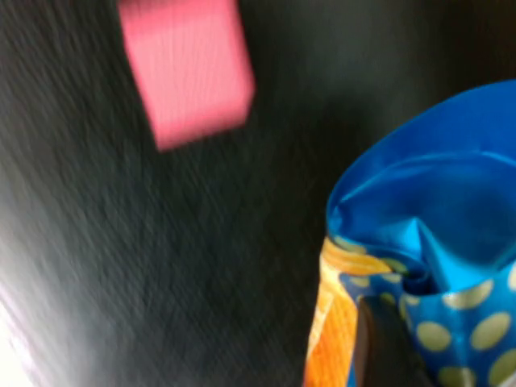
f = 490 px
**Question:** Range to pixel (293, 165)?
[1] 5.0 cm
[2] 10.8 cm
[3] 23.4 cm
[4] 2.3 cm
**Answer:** 3

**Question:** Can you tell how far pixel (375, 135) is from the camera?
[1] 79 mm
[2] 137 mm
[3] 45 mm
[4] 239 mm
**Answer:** 4

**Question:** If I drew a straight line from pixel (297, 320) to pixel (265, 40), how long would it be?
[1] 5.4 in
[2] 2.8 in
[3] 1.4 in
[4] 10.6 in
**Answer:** 1

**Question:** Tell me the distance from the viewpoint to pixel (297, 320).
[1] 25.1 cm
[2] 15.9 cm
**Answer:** 1

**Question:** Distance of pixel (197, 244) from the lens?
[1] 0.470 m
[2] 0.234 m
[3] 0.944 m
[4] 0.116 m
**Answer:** 2

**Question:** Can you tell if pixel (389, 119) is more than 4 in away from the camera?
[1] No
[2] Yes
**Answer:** 2

